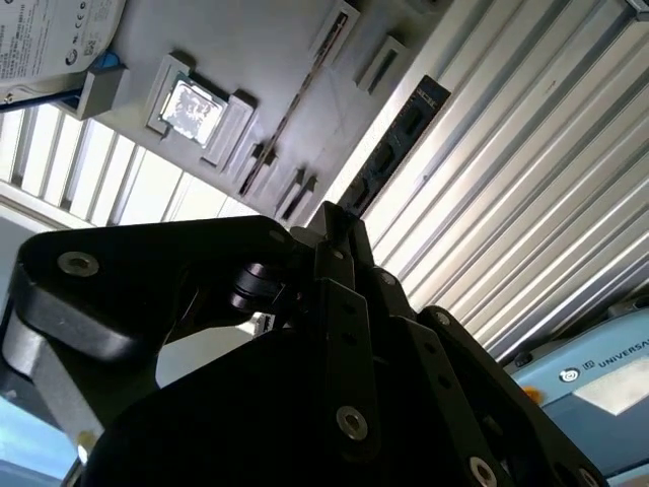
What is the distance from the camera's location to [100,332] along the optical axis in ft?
0.21

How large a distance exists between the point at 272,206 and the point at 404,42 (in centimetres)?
14.9

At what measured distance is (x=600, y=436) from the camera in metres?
0.40

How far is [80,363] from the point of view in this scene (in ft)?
0.22

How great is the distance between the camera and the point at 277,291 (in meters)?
0.11

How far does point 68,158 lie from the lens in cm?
31.3

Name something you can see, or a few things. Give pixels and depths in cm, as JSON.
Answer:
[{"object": "ram", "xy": [398, 140], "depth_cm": 13.8}]

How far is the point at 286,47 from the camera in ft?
0.85

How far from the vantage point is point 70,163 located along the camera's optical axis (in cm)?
31.4

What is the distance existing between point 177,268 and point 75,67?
218 millimetres

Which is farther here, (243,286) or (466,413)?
(243,286)

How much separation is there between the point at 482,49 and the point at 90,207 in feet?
1.06

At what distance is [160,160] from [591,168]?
327 mm

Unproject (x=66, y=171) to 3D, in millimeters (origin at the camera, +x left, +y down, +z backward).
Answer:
(206, -57, -318)

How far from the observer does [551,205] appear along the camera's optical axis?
31.3cm

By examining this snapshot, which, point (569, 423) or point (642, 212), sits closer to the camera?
point (642, 212)

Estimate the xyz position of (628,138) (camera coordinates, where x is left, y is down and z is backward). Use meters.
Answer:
(-0.219, -0.075, -0.285)
